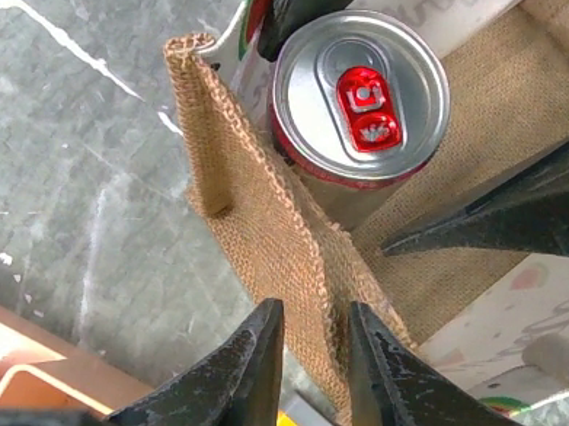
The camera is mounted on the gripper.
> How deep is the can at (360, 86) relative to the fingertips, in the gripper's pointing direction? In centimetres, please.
5.4 cm
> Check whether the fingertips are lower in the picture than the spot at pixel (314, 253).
yes
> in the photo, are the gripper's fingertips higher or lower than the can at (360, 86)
lower
